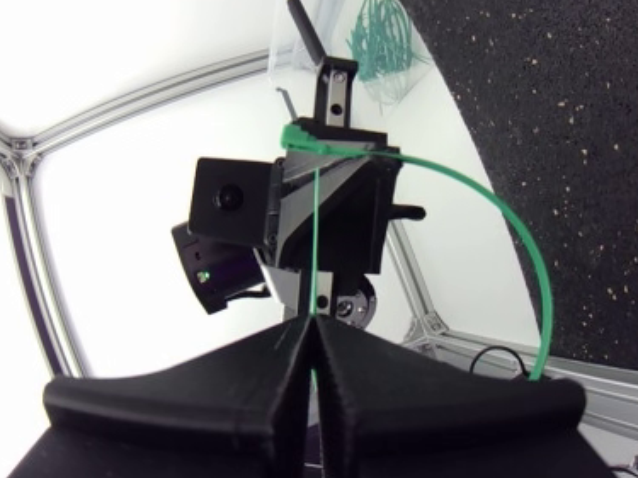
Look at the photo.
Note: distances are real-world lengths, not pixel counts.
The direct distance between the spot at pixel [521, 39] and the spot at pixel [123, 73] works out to 71 centimeters.
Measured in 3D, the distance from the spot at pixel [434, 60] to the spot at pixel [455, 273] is 37 centimeters.
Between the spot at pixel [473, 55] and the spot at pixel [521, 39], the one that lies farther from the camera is the spot at pixel [473, 55].
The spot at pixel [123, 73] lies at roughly 67 centimeters from the camera.
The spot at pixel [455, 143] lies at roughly 52 centimeters from the camera.
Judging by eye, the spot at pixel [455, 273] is 66 centimeters from the camera.
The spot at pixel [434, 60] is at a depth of 46 centimeters.
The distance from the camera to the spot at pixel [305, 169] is 16 centimeters.
